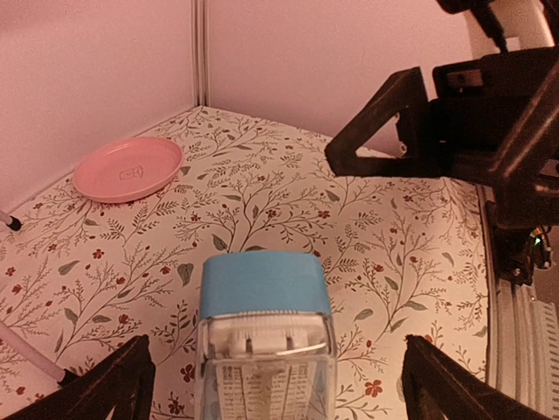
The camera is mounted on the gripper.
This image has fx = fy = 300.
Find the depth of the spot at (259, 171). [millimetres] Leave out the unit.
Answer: 506
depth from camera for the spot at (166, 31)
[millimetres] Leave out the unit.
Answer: 592
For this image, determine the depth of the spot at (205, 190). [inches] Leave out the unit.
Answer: 17.8
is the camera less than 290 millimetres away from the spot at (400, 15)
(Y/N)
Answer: N
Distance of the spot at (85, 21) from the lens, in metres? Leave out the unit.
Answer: 0.404
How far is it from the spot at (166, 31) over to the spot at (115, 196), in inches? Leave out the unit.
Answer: 17.8
